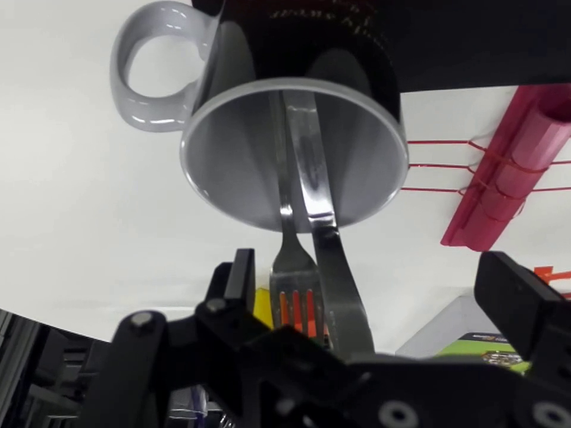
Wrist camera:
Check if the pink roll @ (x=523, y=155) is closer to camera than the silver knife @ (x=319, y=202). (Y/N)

N.

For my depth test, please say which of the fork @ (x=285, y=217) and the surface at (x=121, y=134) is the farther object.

The surface at (x=121, y=134) lies farther out.

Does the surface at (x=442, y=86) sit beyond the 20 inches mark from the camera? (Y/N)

N.

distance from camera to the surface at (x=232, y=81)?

Looks like 5.3 inches.

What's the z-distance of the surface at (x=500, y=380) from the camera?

I'd say 3.2 inches.

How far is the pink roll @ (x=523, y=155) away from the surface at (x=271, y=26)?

About 7.9 inches apart.

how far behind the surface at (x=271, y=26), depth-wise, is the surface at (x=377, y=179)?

The surface at (x=377, y=179) is 1.0 inches farther back.

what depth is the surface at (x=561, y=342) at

Estimated at 3.7 inches.

